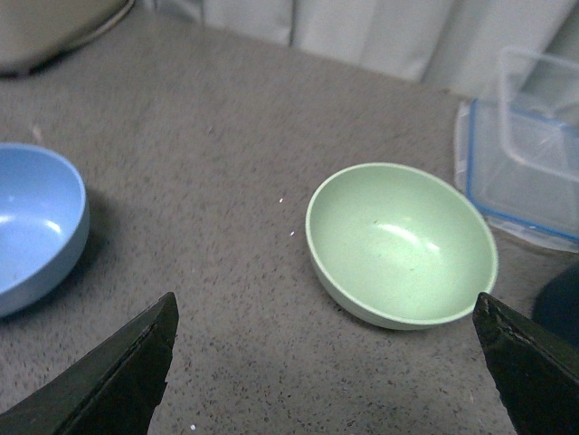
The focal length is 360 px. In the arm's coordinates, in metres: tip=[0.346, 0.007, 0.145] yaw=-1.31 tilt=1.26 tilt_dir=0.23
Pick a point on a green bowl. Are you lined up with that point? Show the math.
Green bowl: at (403, 249)
Spot straight below the gripper: (277, 432)
Offset right in the image ≈ 0.103 m
Offset up in the image ≈ 0.137 m
Image right, in the arm's axes = (cos(yaw), sin(yaw)) = (cos(-1.31), sin(-1.31)) = (0.258, -0.966)
Image up, in the arm's axes = (-sin(yaw), cos(yaw)) = (0.966, 0.258)
Move = offset right × image right + offset up × image up = 0.103 × (0.258, -0.966) + 0.137 × (0.966, 0.258) = (0.159, -0.064) m
Target = tip + move = (0.346, 0.007) + (0.159, -0.064) = (0.505, -0.057) m
Distance to move = √(0.159² + (-0.064)²) = 0.171 m
Lined up (within 0.02 m)? 0.171 ≥ 0.02, so no
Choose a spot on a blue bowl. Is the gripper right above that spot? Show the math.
Blue bowl: at (42, 194)
Spot straight below the gripper: (277, 432)
Offset right in the image ≈ -0.194 m
Offset up in the image ≈ 0.155 m
Image right, in the arm's axes = (cos(yaw), sin(yaw)) = (cos(-1.31), sin(-1.31)) = (0.258, -0.966)
Image up, in the arm's axes = (-sin(yaw), cos(yaw)) = (0.966, 0.258)
Move = offset right × image right + offset up × image up = -0.194 × (0.258, -0.966) + 0.155 × (0.966, 0.258) = (0.100, 0.227) m
Target = tip + move = (0.346, 0.007) + (0.100, 0.227) = (0.446, 0.234) m
Distance to move = √(0.100² + 0.227²) = 0.248 m
Lined up (within 0.02 m)? 0.248 ≥ 0.02, so no
